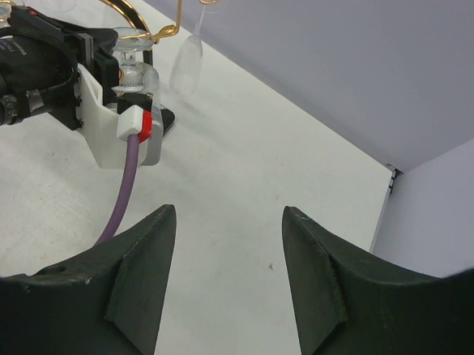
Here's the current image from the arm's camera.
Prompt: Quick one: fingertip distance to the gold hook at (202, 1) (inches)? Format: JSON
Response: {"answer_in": 14.9}

